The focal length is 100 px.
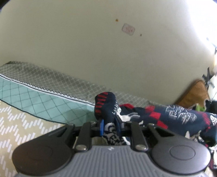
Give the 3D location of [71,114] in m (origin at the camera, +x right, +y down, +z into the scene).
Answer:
(-0.083, 0.043, 0.200)

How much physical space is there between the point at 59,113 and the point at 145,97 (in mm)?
287

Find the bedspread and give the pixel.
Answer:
[19,122]

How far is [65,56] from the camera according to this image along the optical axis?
25.1cm

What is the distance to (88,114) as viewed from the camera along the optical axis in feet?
0.727

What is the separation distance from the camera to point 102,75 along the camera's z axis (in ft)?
0.970

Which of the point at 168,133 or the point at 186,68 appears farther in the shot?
the point at 186,68

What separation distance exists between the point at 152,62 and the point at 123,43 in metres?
0.110

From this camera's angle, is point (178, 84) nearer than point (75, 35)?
No

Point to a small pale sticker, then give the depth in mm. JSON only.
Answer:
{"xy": [128, 29], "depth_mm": 227}

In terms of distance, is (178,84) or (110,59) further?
(178,84)

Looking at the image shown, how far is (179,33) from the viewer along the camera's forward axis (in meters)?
0.227

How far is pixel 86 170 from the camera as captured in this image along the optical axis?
0.139 ft

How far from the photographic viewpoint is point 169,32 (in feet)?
0.751

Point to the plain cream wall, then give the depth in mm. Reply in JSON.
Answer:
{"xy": [81, 47], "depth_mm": 245}

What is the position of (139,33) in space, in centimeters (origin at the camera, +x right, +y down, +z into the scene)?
(7.7, -16.5, 23.4)

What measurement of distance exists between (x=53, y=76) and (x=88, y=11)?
0.207 meters

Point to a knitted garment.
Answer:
(169, 117)

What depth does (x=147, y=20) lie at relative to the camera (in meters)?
0.212

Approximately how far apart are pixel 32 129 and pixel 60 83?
0.523ft

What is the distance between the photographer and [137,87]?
331 millimetres
